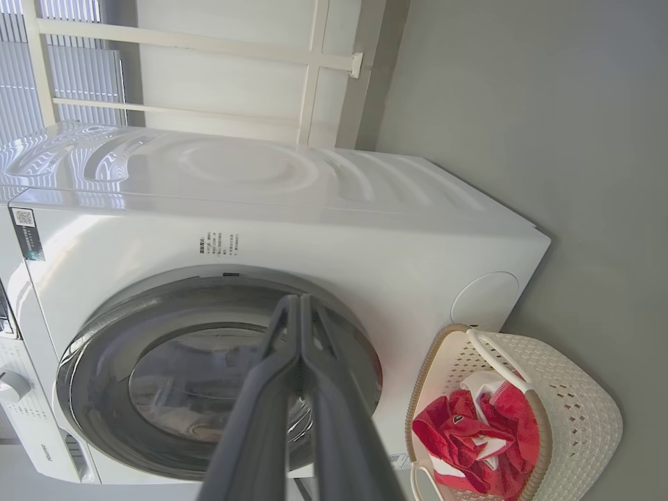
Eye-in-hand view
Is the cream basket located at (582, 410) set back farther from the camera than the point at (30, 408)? No.
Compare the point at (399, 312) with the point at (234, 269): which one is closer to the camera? The point at (234, 269).
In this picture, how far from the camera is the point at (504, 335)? 47.8 centimeters.
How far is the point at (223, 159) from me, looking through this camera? 55.5 centimeters.
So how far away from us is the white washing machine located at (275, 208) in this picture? 42.2 centimeters.
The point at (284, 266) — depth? 41.0 centimeters.
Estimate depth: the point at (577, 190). 47.0 centimeters.
